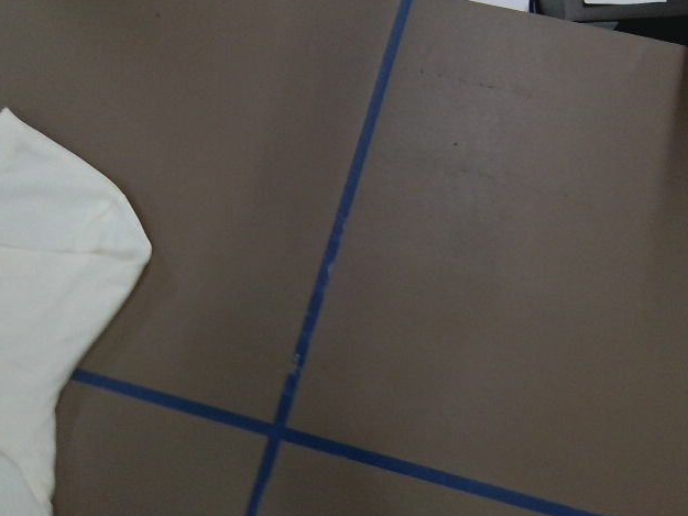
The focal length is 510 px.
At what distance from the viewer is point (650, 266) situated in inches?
15.95

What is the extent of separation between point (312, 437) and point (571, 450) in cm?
19.7

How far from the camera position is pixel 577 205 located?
1.365 ft

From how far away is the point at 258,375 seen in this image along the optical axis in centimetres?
40.3

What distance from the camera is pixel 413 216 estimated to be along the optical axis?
1.379 ft

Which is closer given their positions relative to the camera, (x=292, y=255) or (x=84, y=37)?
(x=292, y=255)

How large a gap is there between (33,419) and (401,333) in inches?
11.58

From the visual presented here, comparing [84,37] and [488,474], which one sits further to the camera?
[84,37]

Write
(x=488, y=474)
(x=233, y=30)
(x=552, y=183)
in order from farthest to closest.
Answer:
(x=233, y=30) → (x=552, y=183) → (x=488, y=474)

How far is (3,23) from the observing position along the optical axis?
1.538 ft

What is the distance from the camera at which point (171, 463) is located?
1.294 ft

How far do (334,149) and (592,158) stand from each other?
0.710 feet

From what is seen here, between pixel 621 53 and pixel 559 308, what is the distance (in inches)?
9.11

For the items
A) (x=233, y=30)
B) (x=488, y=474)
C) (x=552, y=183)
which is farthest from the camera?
(x=233, y=30)

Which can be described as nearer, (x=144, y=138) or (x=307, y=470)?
(x=307, y=470)

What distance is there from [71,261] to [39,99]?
15.4cm

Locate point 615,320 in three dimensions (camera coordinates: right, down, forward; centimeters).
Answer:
(21.4, 4.9, 39.9)

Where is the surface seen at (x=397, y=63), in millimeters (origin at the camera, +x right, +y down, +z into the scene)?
(47, -171, 445)

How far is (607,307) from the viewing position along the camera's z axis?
40.1cm

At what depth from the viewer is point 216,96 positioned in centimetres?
44.7

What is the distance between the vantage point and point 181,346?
1.345 feet

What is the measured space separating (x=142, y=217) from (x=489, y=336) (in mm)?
302

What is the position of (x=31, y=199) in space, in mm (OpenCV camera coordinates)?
(-267, -50, 436)
